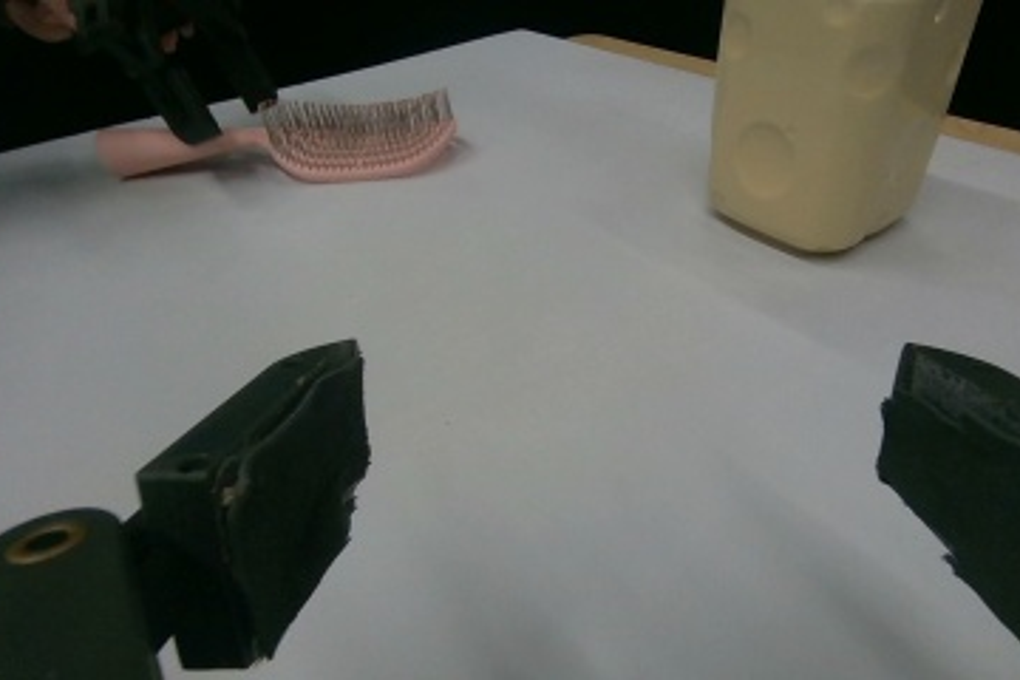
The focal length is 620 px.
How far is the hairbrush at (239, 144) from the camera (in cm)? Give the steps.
Actual size ≈ 23.4 cm
Opposite edges: (97, 152), (454, 133)
Size in the image = √((454 − 97)² + (152 − 133)²) = 358 px
Depth = focal length × actual size / size in the image = 620 × 23.4 / 358 = 40.5 cm
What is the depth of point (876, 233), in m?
0.30
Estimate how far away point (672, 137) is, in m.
0.41
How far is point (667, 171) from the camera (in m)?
0.37
